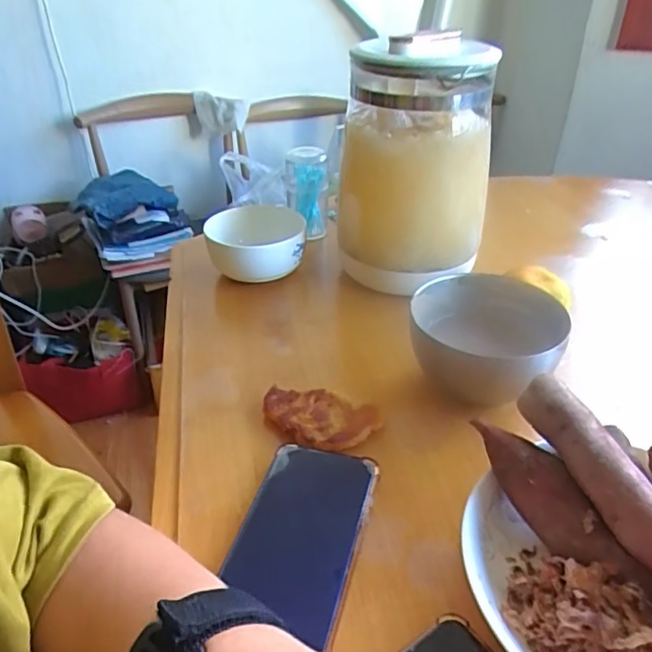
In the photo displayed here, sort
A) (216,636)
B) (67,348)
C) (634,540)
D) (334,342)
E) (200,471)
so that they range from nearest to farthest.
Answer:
1. (216,636)
2. (634,540)
3. (200,471)
4. (334,342)
5. (67,348)

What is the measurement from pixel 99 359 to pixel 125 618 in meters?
1.31

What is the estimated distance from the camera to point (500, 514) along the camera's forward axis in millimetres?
341

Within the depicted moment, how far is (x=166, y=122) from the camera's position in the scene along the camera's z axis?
4.837 ft

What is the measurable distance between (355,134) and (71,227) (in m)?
1.24

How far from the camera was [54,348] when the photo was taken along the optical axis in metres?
1.50

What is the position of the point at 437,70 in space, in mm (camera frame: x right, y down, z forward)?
(87, -200, 442)

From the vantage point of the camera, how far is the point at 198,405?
17.83 inches

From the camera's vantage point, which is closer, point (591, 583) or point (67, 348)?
point (591, 583)

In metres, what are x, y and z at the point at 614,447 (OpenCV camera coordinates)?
(0.153, 0.064, 0.300)

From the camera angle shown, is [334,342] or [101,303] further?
[101,303]

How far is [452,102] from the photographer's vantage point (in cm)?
47.5

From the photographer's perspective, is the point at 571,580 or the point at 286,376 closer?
the point at 571,580

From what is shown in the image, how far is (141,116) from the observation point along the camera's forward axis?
1462 mm

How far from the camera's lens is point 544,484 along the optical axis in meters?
0.31

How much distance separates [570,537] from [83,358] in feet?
4.65

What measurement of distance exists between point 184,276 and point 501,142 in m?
1.73

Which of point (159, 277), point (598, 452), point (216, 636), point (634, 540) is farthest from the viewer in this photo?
point (159, 277)

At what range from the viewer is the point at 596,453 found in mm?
302

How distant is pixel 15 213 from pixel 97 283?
0.29 metres

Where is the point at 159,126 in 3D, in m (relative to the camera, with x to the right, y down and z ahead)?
(-0.436, -0.522, 1.478)

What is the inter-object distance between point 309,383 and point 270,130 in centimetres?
134.5

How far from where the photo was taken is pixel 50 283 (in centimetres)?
156.7
